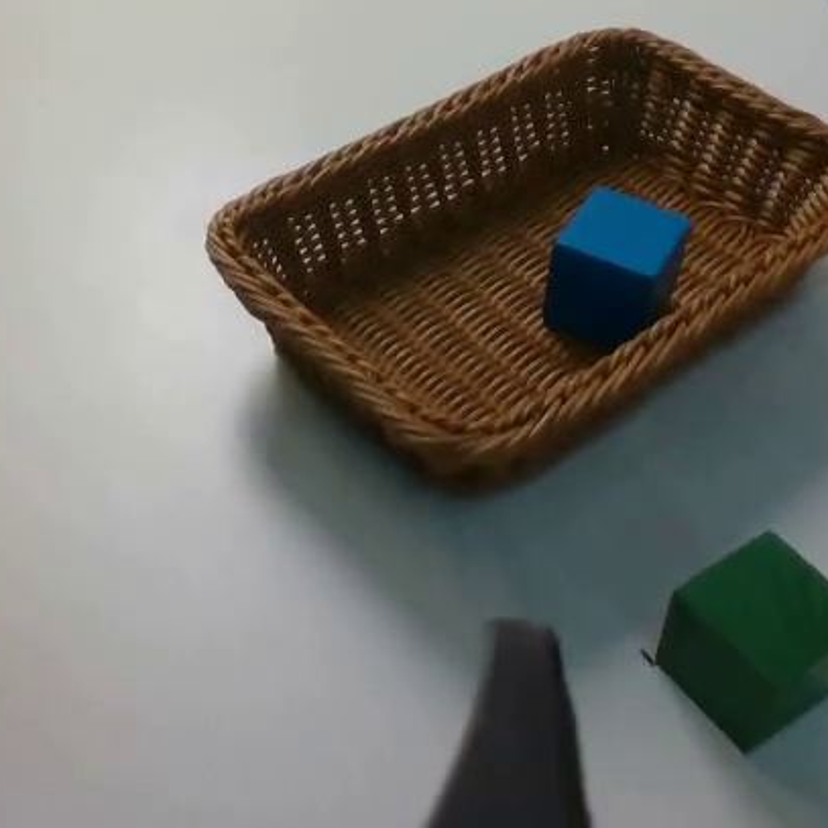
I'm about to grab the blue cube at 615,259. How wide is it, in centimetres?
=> Approximately 5.9 cm.
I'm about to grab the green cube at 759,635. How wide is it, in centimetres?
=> Approximately 6.7 cm.
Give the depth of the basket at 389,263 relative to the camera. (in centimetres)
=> Around 63.4 cm.
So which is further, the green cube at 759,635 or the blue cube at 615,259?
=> The blue cube, I'd say.
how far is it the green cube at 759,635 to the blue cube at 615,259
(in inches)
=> That's roughly 7.4 in.
